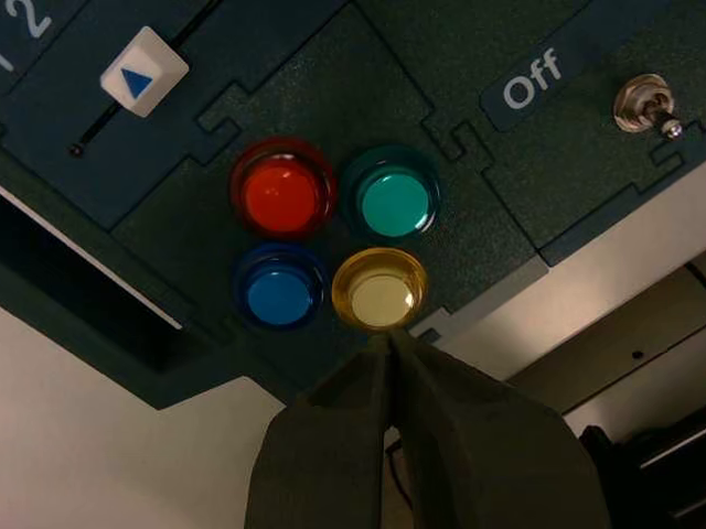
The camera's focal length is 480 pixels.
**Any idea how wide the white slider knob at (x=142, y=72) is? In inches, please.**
0.7 inches

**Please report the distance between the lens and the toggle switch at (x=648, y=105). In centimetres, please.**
13.8 centimetres

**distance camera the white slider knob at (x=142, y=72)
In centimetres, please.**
11.5 centimetres

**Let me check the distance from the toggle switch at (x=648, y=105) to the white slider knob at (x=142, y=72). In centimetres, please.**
13.9 centimetres

